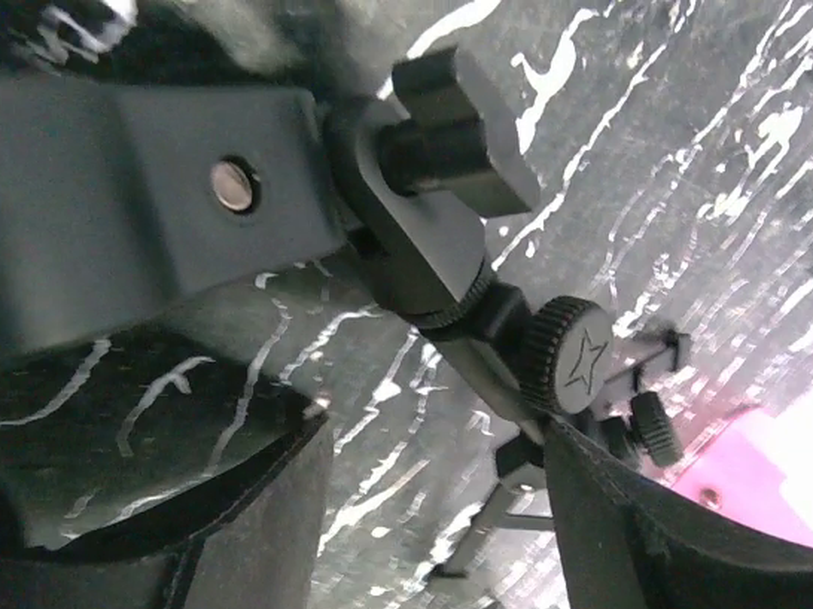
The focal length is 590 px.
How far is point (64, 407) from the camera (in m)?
0.101
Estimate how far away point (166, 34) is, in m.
0.073
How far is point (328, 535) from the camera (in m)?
0.194
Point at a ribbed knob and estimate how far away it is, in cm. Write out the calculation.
Location: (568, 338)
Edge pixels: (558, 412), (574, 299)
Size in the image = √((574 - 558)² + (412 - 299)²) = 114 px
Physical size ≈ 2.4 cm
Distance from the camera = focal length · physical size / size in the image = 590 · 2.4 / 114 = 12.4 cm
